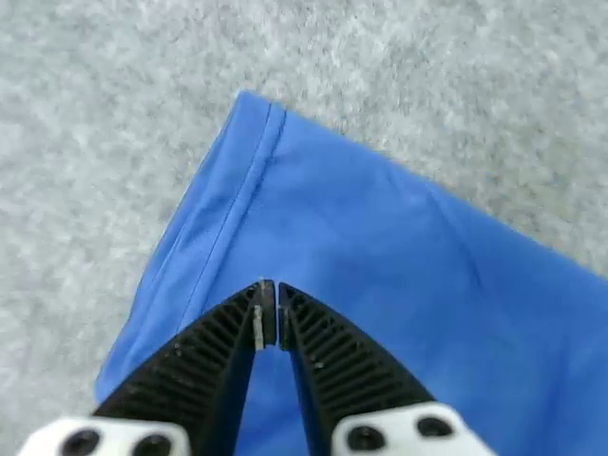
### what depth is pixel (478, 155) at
Approx. 7.6 inches.

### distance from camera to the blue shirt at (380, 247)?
Approx. 6.9 inches.

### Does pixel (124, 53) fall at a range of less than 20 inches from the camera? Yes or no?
Yes.

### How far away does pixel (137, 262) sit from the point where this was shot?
Approx. 7.5 inches.

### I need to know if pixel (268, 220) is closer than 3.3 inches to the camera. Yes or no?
No.

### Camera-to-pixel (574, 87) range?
Approx. 7.5 inches.

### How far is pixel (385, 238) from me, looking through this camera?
Approx. 7.0 inches.

